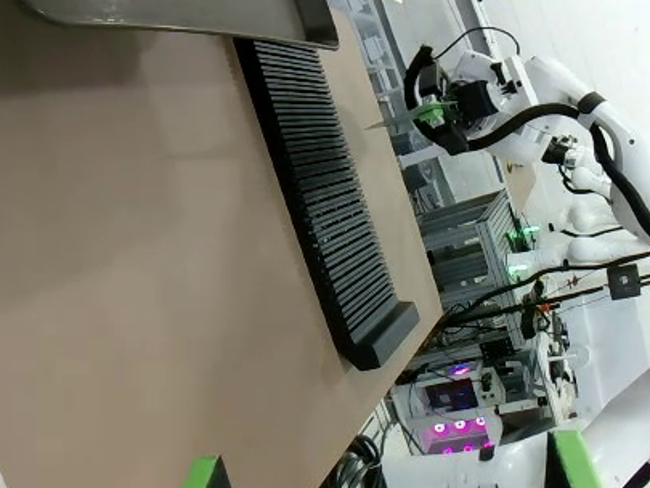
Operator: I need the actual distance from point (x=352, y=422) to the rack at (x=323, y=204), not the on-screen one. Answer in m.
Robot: 0.267
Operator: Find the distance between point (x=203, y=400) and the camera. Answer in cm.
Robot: 46.6
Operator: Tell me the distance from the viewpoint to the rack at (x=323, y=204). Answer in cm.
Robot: 71.5
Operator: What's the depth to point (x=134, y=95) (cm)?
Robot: 48.9
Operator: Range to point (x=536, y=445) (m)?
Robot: 0.864
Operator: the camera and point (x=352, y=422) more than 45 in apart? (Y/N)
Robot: N.
